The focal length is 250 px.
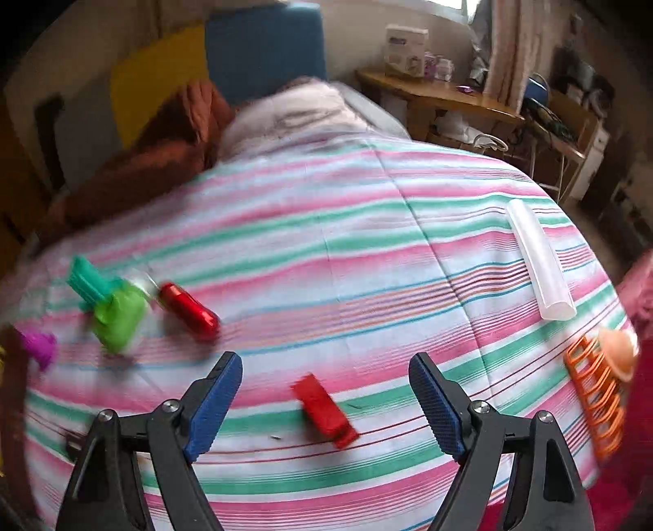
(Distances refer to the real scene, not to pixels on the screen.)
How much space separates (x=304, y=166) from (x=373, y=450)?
317 millimetres

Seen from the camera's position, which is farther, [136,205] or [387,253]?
[136,205]

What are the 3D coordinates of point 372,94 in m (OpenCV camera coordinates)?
(0.174, -0.698, 0.716)

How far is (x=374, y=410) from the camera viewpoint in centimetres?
14.6

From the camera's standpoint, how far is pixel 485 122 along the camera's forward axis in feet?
2.114

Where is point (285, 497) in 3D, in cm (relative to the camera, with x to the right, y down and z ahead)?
(-2.4, 13.1, 11.3)

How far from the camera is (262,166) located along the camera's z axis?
0.311 meters

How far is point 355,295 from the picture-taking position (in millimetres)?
195

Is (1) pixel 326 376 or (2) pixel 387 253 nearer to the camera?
(1) pixel 326 376

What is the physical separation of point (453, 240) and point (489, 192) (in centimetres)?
13.5

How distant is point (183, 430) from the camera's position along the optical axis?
6.0cm

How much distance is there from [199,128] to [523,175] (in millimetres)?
523

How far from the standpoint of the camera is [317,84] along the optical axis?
527 mm

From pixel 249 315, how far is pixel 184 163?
223 millimetres

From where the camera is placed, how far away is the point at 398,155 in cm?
31.5

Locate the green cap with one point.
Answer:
(118,317)

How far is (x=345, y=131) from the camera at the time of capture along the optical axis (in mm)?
357

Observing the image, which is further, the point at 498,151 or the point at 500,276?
the point at 498,151
